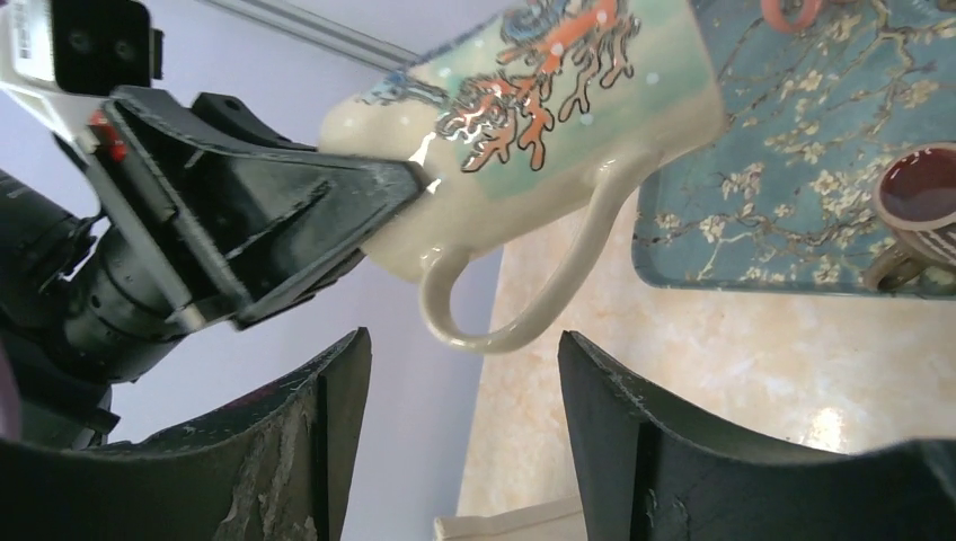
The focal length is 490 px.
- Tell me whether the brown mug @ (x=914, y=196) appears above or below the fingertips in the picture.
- The brown mug @ (x=914, y=196) appears above the fingertips in the picture.
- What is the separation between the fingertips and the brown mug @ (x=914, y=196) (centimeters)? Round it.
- Roughly 23 cm.
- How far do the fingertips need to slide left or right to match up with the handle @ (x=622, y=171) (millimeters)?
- Something like 52 mm right.
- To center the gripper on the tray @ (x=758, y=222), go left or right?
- Right.
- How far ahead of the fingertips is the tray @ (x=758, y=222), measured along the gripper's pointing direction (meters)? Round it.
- Close to 0.20 m.
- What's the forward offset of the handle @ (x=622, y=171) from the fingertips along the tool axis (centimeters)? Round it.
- 5 cm in the pointing direction.
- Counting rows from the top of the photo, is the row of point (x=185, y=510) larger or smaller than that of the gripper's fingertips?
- The row number is larger for point (x=185, y=510).
